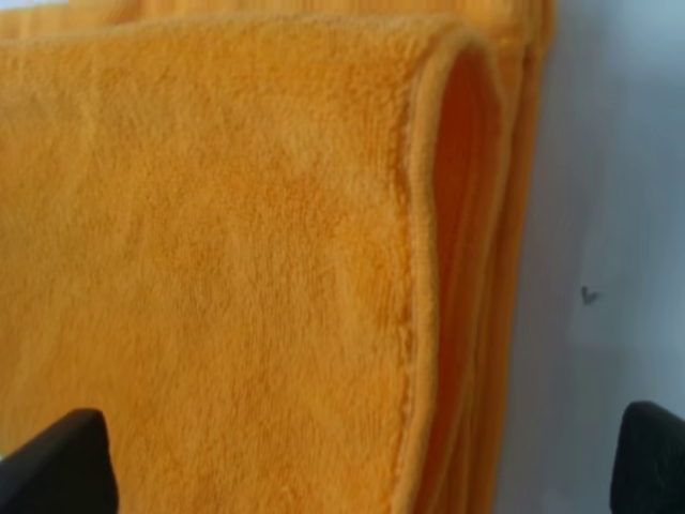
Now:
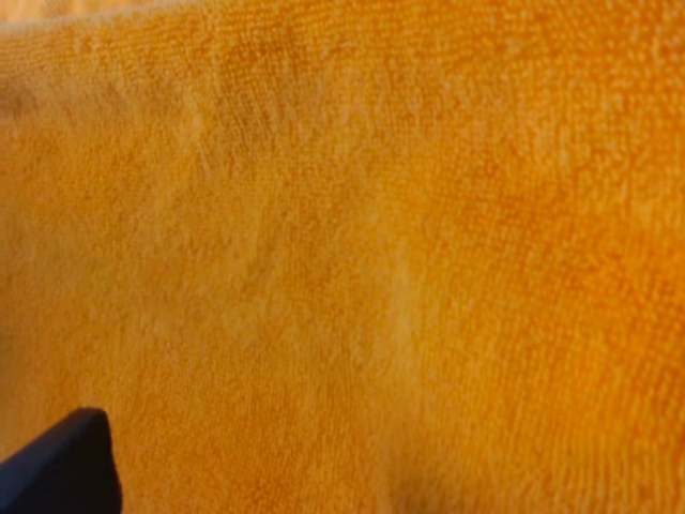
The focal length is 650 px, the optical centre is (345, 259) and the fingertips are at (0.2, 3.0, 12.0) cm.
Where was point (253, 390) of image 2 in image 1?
[136, 335]
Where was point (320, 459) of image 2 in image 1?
[178, 382]
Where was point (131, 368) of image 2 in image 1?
[56, 322]
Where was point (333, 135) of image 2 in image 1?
[175, 137]
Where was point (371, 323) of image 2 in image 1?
[209, 277]
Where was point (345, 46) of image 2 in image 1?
[169, 74]
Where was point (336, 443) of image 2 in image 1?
[188, 370]
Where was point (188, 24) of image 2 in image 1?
[78, 51]
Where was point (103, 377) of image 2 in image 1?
[37, 330]
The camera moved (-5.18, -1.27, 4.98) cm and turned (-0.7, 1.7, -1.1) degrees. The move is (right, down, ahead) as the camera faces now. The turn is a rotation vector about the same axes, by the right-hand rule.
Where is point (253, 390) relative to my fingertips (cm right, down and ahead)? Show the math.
Match in image 1: (136, 335)
Lens distortion: small
Corrected for the turn = (136, 335) rotated by (0.7, -1.7, 1.1) degrees = (113, 323)
Parallax in x = 113 - 253 = -140 px
Pixels from centre = 113 - 345 = -232 px
Depth = (focal length * move right - pixels from centre * move ahead) / parallax = (650 * (-5.18) - (-232) * 4.98) / (-140) = (-3367 - (-1155.36)) / (-140) = -2211.64 / (-140) = 15.8 cm
Right of the camera = (x - centre x) * depth / focal length = (253 - 345) * 15.8 / 650 = -2.2 cm
Down from the camera = (y - centre y) * depth / focal length = (390 - 259) * 15.8 / 650 = 3.2 cm
Offset = (right, down, depth) - fingertips = (-2.2, 3.2, 15.8) - (0.2, 3.0, 12.0) = (-2.4, 0.2, 3.8) cm
Between the fingers? no
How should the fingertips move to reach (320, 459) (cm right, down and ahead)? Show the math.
Match in image 1: (178, 382)
Lens distortion: small
Corrected for the turn = (178, 382) rotated by (0.7, -1.7, 1.1) degrees = (155, 371)
Parallax in x = 155 - 320 = -165 px
Pixels from centre = 155 - 345 = -190 px
Depth = (focal length * move right - pixels from centre * move ahead) / parallax = (650 * (-5.18) - (-190) * 4.98) / (-165) = (-3367 - (-946.2)) / (-165) = -2420.8 / (-165) = 14.7 cm
Right of the camera = (x - centre x) * depth / focal length = (320 - 345) * 14.7 / 650 = -0.6 cm
Down from the camera = (y - centre y) * depth / focal length = (459 - 259) * 14.7 / 650 = 4.5 cm
Offset = (right, down, depth) - fingertips = (-0.6, 4.5, 14.7) - (0.2, 3.0, 12.0) = (-0.8, 1.5, 2.7) cm
Between the fingers? no
